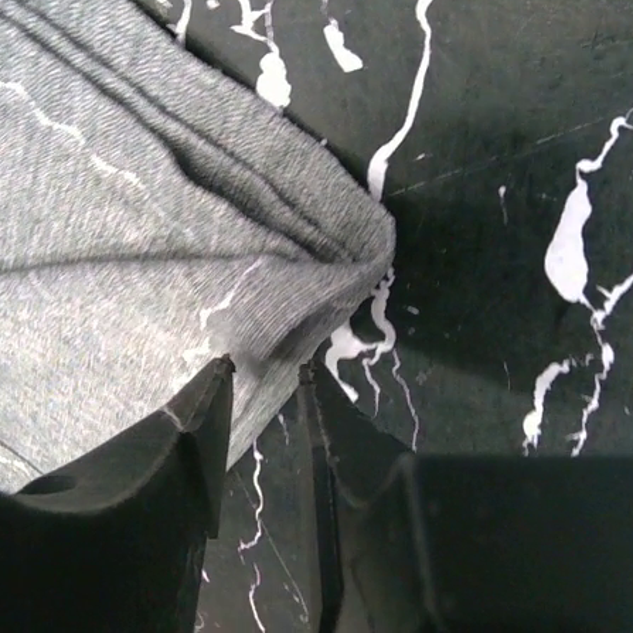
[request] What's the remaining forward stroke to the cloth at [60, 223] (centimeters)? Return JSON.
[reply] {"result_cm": 6.2}
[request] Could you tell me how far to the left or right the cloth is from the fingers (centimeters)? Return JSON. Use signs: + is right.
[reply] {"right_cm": -6.5}
